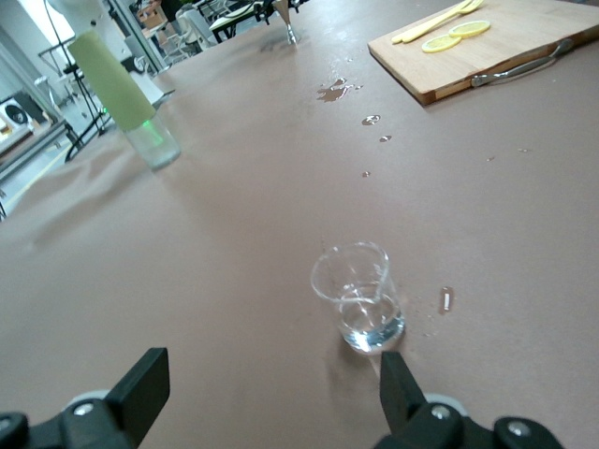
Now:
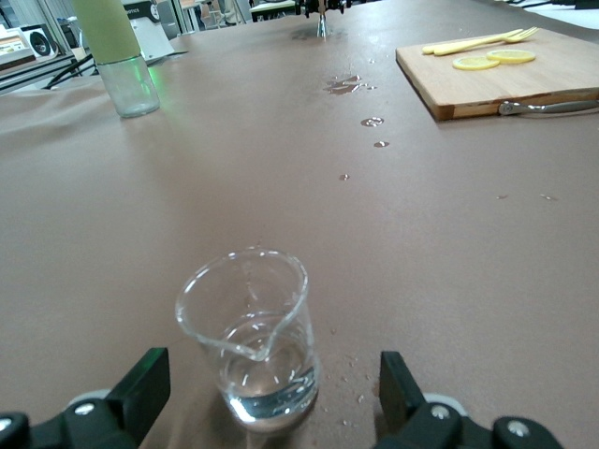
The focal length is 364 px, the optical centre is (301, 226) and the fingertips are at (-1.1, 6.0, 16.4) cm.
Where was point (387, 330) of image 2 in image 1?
[436, 274]
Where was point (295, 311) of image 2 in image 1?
[385, 275]
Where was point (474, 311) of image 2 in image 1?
[490, 246]
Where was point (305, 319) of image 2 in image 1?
[389, 279]
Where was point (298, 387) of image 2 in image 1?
[392, 321]
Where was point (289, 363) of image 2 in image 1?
[379, 311]
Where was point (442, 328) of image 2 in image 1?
[471, 263]
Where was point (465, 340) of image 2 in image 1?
[489, 266]
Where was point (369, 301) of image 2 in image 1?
[417, 259]
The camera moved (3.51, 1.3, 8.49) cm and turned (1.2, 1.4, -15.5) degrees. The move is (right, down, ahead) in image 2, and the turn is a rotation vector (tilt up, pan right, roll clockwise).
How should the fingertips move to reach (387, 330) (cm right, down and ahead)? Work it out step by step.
Match in image 1: (436, 274)
Lens distortion: small
Without the rotation = (436, 274) rotated by (-1.2, -1.4, 15.5) degrees = (408, 314)
Shift in x = 408 - 387 = 21 px
Pixels from centre = 408 - 301 = 107 px
Depth = (focal length * move right - pixels from centre * move ahead) / shift = (364 * 3.51 - 107 * 8.49) / 21 = (1277.64 - 908.43) / 21 = 369.21 / 21 = 17.6 cm
Right of the camera = (x - centre x) * depth / focal length = (387 - 301) * 17.6 / 364 = 4.2 cm
Down from the camera = (y - centre y) * depth / focal length = (330 - 226) * 17.6 / 364 = 5.0 cm
From the fingertips = (right, down, depth) - fingertips = (4.2, 5.0, 17.6) - (-1.1, 6.0, 16.4) = (5.3, -1.0, 1.2) cm
Would the fingertips close on that exact spot? no
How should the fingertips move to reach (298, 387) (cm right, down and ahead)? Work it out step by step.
Match in image 1: (392, 321)
Lens distortion: small
Without the rotation = (392, 321) rotated by (-1.2, -1.4, 15.5) degrees = (354, 348)
Shift in x = 354 - 298 = 56 px
Pixels from centre = 354 - 301 = 53 px
Depth = (focal length * move right - pixels from centre * move ahead) / shift = (364 * 3.51 - 53 * 8.49) / 56 = (1277.64 - 449.97) / 56 = 827.67 / 56 = 14.8 cm
Right of the camera = (x - centre x) * depth / focal length = (298 - 301) * 14.8 / 364 = -0.1 cm
Down from the camera = (y - centre y) * depth / focal length = (387 - 226) * 14.8 / 364 = 6.5 cm
From the fingertips = (right, down, depth) - fingertips = (-0.1, 6.5, 14.8) - (-1.1, 6.0, 16.4) = (1.0, 0.5, -1.6) cm
Would the fingertips close on that exact spot? yes
